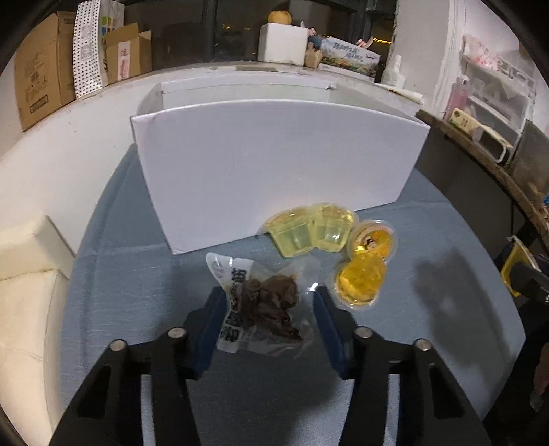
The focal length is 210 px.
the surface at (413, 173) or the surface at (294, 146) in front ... the surface at (294, 146)
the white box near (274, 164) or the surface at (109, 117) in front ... the white box near (274, 164)
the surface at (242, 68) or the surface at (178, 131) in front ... the surface at (178, 131)
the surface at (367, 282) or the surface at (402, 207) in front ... the surface at (367, 282)
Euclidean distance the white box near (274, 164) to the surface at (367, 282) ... 4.4 inches
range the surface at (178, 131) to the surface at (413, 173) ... 16.6 inches
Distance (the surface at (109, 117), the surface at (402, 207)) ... 22.5 inches
